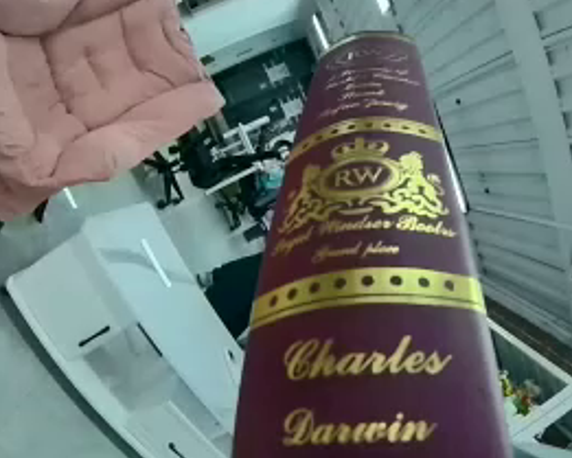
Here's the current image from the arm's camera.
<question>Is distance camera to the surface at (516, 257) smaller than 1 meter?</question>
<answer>Nope.</answer>
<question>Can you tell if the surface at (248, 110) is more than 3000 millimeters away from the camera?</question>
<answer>Yep.</answer>
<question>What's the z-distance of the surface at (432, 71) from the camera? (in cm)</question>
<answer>Around 329.4 centimeters.</answer>
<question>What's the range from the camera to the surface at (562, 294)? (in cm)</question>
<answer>Around 231.5 centimeters.</answer>
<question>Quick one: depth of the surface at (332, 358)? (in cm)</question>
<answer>Around 6.9 centimeters.</answer>
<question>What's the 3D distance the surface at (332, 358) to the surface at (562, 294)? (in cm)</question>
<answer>Around 340.3 centimeters.</answer>
